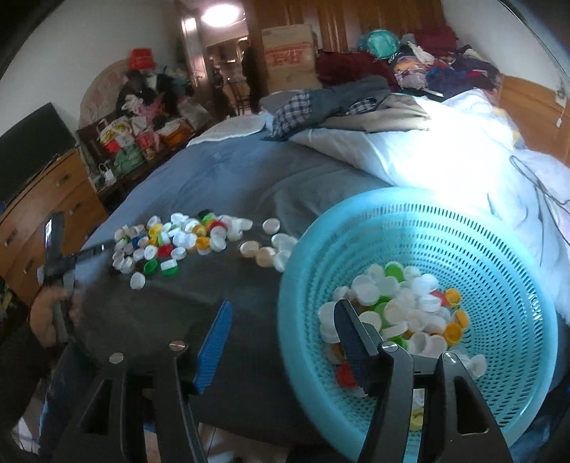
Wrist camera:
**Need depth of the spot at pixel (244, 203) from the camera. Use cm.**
Roughly 49.7 centimeters

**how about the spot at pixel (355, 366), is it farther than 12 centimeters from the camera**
No

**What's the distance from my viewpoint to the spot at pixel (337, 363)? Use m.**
Roughly 0.208 meters

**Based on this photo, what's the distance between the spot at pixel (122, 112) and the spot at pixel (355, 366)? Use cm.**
Roughly 201.7 centimeters

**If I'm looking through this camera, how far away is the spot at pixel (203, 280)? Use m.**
Roughly 0.333 meters

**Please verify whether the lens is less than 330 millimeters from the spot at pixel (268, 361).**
Yes

